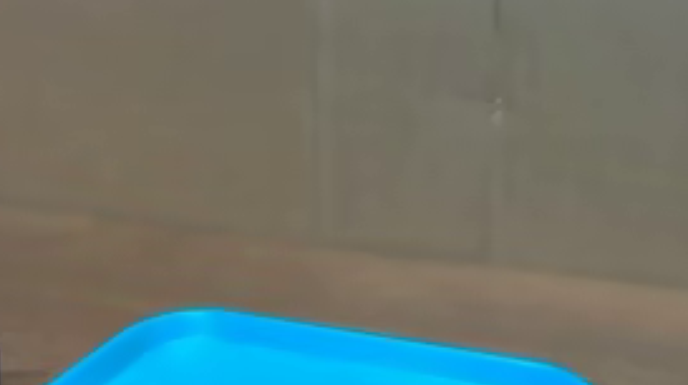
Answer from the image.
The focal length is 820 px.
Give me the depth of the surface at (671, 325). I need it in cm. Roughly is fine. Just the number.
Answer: 53
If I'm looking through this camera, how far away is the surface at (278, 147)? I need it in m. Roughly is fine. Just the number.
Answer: 0.69
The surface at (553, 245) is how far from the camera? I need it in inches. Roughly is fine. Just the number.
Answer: 24
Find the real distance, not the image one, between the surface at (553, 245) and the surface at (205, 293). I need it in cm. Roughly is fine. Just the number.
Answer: 27
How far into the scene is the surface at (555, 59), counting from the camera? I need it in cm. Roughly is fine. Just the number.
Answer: 58
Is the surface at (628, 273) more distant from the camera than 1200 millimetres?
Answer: No
